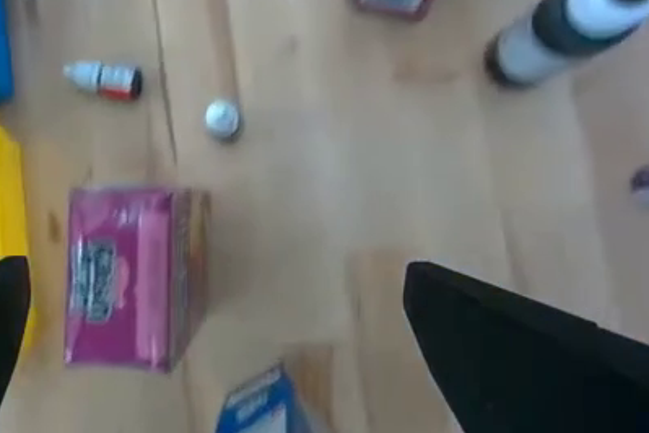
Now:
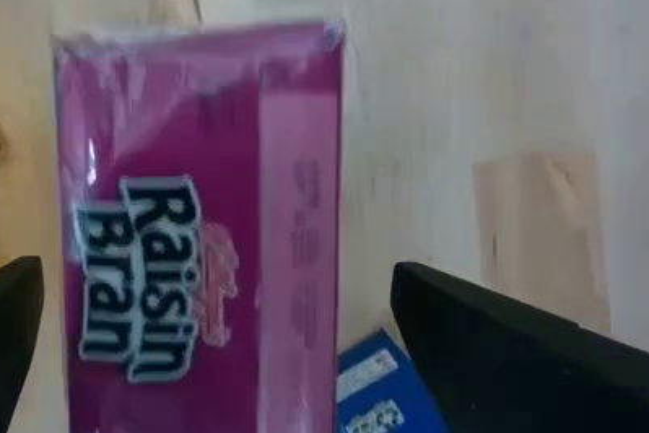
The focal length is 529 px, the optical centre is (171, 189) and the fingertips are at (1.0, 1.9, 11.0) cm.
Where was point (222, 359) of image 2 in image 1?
[121, 314]
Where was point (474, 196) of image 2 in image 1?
[342, 273]
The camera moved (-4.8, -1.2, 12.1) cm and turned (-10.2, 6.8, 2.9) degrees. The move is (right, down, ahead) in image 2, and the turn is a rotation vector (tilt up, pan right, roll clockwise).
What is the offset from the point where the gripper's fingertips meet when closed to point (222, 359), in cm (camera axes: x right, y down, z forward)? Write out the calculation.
Match in image 1: (121, 314)
Lens distortion: small
Corrected for the turn = (121, 314) rotated by (10.2, -6.8, -2.9) degrees = (63, 223)
Disparity in x = 63 - 222 = -159 px
Pixels from centre = 63 - 171 = -108 px
Depth = (focal length * move right - pixels from centre * move ahead) / disparity = (529 * (-4.8) - (-108) * 12.1) / (-159) = (-2539.2 - (-1306.8)) / (-159) = -1232.4 / (-159) = 7.8 cm
Right of the camera = (x - centre x) * depth / focal length = (222 - 171) * 7.8 / 529 = 0.8 cm
Down from the camera = (y - centre y) * depth / focal length = (359 - 189) * 7.8 / 529 = 2.5 cm
Offset = (right, down, depth) - fingertips = (0.8, 2.5, 7.8) - (1.0, 1.9, 11.0) = (-0.2, 0.6, -3.2) cm
Would closing now pinch that exact spot? maybe
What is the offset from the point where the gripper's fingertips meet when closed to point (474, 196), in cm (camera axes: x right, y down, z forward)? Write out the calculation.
Match in image 1: (342, 273)
Lens distortion: small
Corrected for the turn = (342, 273) rotated by (10.2, -6.8, -2.9) degrees = (275, 170)
Disparity in x = 275 - 474 = -199 px
Pixels from centre = 275 - 171 = 104 px
Depth = (focal length * move right - pixels from centre * move ahead) / disparity = (529 * (-4.8) - 104 * 12.1) / (-199) = (-2539.2 - 1258.4) / (-199) = -3797.6 / (-199) = 19.1 cm
Right of the camera = (x - centre x) * depth / focal length = (474 - 171) * 19.1 / 529 = 10.9 cm
Down from the camera = (y - centre y) * depth / focal length = (196 - 189) * 19.1 / 529 = 0.3 cm
Offset = (right, down, depth) - fingertips = (10.9, 0.3, 19.1) - (1.0, 1.9, 11.0) = (9.9, -1.6, 8.1) cm
Would closing now pinch that exact spot? no
